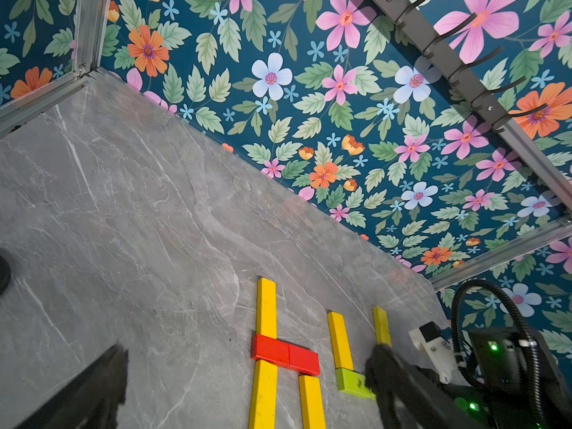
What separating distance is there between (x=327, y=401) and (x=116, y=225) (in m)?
0.397

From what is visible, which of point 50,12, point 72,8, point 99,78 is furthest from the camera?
point 99,78

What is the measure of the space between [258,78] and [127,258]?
0.411 meters

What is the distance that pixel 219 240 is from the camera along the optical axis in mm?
427

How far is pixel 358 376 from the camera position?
0.447 metres

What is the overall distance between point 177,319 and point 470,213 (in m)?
0.784

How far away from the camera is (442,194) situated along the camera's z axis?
0.711m

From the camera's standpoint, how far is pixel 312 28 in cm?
47.7

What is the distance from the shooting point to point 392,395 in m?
0.089

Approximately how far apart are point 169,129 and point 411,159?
1.850ft

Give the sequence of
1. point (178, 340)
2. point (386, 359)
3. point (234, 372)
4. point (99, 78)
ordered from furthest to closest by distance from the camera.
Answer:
point (99, 78), point (234, 372), point (178, 340), point (386, 359)

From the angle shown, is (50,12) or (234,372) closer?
(234,372)

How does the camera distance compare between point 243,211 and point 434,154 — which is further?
point 434,154

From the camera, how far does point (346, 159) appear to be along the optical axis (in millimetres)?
635

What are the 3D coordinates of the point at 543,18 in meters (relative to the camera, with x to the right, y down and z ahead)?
(0.424, -0.308, 0.483)

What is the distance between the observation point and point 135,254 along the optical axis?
12.62 inches

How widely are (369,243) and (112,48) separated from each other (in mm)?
786

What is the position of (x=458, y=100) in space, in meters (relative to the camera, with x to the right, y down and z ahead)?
(0.350, -0.222, 0.570)

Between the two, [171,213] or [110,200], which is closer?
[110,200]

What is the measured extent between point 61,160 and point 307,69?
1.503 feet

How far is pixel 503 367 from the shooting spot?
0.325 m

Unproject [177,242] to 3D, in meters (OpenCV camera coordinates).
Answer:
(-0.171, 0.041, 0.371)

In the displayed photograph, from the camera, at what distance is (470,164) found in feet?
2.172
